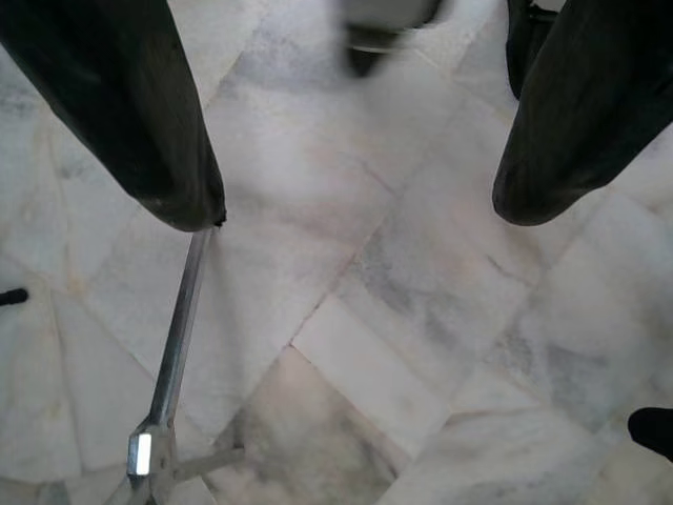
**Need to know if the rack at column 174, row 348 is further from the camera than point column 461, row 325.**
No

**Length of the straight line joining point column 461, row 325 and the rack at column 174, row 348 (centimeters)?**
44.4 centimeters

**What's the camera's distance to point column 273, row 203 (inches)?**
25.4 inches

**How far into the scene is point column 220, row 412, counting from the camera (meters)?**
0.705 meters

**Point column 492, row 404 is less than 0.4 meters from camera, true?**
No

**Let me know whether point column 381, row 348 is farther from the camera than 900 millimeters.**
No

